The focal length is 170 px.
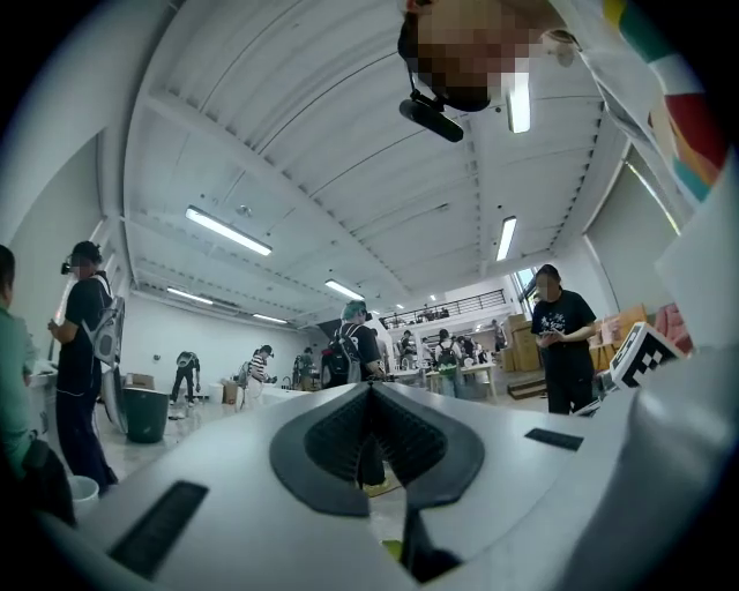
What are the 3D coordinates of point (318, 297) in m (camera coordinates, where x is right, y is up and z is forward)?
(-1.332, 0.027, 4.530)

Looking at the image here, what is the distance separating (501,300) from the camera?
16.182 ft

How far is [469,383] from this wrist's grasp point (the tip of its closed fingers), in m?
4.850

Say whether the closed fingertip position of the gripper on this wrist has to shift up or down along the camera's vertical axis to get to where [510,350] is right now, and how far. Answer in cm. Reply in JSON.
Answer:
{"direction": "down", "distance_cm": 142.3}

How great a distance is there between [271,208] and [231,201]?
52.5 centimetres

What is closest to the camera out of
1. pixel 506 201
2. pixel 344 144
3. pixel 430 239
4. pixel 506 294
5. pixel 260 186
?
pixel 344 144

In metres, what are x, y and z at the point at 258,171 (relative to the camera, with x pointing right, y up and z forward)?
(-1.046, 1.207, 1.281)

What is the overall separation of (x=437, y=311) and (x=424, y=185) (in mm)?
4317

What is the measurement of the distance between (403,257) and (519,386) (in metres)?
3.465

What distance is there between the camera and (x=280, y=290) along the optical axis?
3981 millimetres

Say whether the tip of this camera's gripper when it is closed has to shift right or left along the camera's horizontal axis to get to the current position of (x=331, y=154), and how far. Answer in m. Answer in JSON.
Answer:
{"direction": "left", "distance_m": 0.361}

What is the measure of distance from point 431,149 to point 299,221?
1794 millimetres

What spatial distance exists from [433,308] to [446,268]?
207.6cm

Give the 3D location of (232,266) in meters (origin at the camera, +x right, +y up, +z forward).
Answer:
(-2.397, 0.571, 2.616)

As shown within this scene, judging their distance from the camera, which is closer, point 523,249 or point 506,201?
point 506,201

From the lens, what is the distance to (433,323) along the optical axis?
17.596ft

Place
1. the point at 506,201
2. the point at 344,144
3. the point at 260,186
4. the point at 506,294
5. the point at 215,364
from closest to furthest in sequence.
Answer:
the point at 344,144 → the point at 260,186 → the point at 506,201 → the point at 215,364 → the point at 506,294

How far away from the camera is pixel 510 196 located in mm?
1830

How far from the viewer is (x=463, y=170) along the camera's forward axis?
156.8 centimetres

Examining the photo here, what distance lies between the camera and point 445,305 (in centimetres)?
537.8

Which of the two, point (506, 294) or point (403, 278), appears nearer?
point (403, 278)

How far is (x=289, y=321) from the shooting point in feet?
16.582

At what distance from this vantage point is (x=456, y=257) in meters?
3.296

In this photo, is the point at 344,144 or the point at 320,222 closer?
the point at 344,144

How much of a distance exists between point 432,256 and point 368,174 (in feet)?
6.807

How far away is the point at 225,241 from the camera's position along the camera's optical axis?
7.428ft

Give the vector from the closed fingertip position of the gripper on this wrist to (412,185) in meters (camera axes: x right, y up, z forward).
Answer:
(0.505, 1.364, 1.678)
